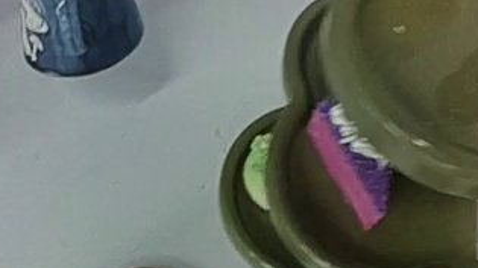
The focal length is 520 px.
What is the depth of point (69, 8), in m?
0.333
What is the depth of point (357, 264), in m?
0.264
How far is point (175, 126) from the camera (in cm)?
46.4
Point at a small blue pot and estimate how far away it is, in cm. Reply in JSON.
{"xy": [78, 8], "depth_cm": 33.4}
